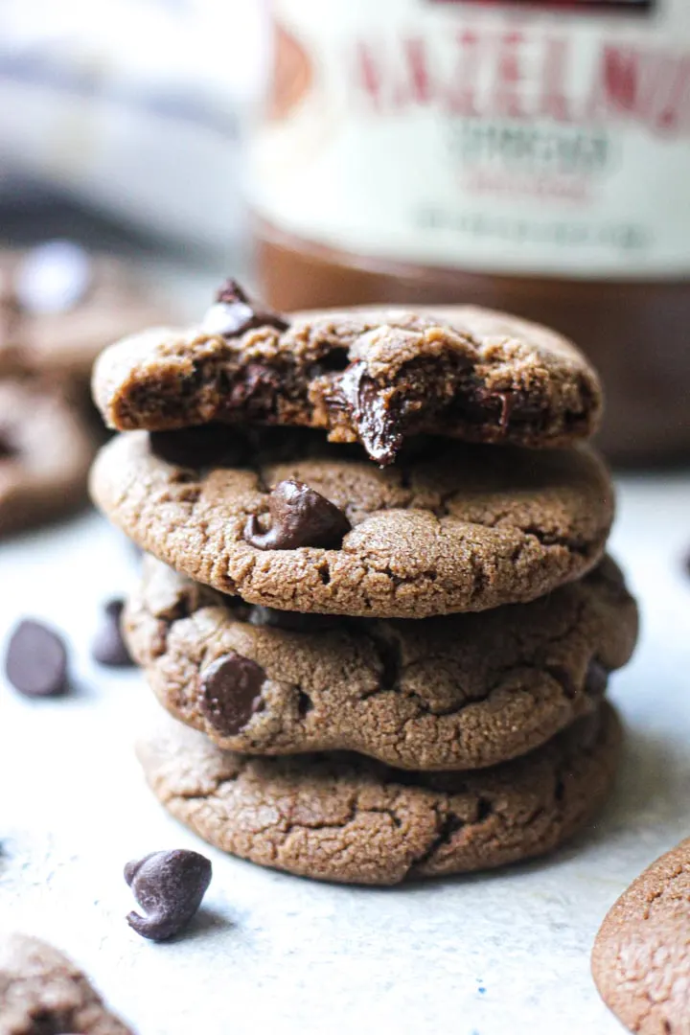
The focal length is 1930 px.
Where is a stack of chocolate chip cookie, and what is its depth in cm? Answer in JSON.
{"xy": [369, 584], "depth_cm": 23.3}
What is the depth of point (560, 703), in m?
0.252
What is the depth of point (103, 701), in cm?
29.2
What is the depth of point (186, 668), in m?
0.251
